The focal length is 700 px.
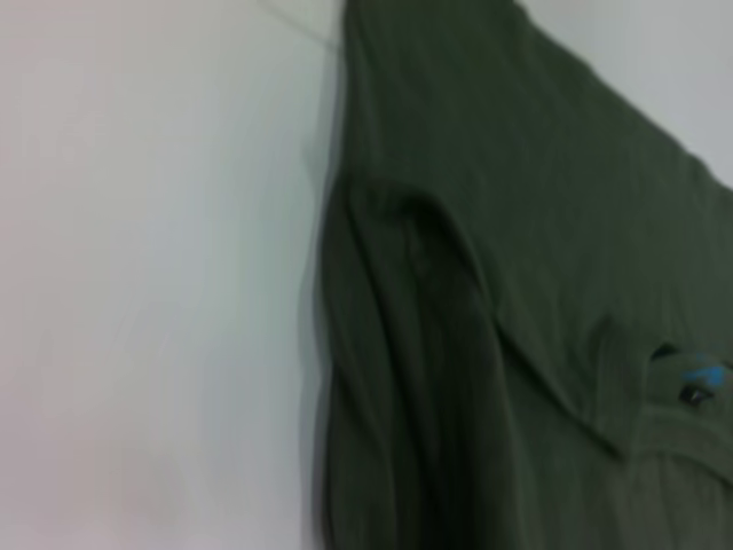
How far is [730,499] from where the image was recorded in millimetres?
406

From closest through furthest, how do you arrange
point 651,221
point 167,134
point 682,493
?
point 167,134 < point 682,493 < point 651,221

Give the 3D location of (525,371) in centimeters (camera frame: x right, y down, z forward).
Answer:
(7.7, 4.3, 32.5)

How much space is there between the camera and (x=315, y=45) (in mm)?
316

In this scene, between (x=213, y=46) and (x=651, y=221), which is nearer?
(x=213, y=46)

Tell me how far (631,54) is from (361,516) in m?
0.453

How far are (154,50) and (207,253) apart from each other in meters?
0.079

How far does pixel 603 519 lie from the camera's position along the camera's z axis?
0.323 meters

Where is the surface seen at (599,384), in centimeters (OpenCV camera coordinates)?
(12.2, 5.3, 35.7)

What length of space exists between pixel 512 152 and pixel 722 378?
8.13 inches

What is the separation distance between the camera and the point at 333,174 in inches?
11.63

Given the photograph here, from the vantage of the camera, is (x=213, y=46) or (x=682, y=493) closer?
(x=213, y=46)

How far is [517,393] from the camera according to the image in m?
0.314

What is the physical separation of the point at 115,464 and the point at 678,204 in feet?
1.454

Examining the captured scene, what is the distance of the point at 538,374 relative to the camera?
33.1 cm

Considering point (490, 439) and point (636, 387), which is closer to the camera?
point (490, 439)

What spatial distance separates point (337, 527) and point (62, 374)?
0.336ft

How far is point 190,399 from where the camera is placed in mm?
219

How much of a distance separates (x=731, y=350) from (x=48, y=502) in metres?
0.441

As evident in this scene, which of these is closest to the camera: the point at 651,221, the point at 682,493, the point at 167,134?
the point at 167,134

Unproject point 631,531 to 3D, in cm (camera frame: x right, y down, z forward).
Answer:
(12.9, 12.0, 33.4)

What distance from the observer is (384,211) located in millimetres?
293

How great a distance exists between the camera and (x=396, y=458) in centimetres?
25.9
